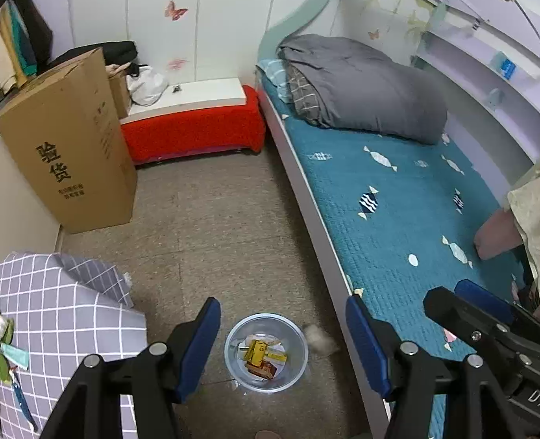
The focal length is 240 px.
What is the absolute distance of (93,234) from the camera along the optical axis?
1.050m

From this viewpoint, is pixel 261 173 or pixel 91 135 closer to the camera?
pixel 91 135

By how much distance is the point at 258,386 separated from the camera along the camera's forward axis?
0.602m

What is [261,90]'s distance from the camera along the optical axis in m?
1.277

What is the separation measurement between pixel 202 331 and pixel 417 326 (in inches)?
26.29

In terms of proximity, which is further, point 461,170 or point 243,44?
point 243,44

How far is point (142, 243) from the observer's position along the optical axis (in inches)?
41.72

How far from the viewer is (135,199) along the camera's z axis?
120.6 cm

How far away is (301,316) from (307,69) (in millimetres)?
1078

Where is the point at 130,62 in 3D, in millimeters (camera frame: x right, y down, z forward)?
(-744, -851, 924)

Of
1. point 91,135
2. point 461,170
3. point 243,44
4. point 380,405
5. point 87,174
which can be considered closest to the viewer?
point 380,405

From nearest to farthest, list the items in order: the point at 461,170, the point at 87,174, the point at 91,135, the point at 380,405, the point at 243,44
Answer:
the point at 380,405 < the point at 91,135 < the point at 87,174 < the point at 461,170 < the point at 243,44

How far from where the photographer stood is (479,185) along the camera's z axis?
3.222 ft

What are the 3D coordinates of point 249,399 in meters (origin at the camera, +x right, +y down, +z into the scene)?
(-0.086, 0.673, 0.726)

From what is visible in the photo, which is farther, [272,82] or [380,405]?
[272,82]

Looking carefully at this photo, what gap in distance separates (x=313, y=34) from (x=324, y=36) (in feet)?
0.421

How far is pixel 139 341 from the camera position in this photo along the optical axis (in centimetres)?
23.6

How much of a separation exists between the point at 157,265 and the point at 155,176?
57.8cm

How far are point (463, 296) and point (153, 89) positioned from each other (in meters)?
1.420

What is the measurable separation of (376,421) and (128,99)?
169.6 cm

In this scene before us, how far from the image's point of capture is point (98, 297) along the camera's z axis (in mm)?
260

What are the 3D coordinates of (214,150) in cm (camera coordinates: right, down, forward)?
(-32.2, -40.4, 134.3)

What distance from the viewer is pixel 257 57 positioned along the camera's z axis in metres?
1.242
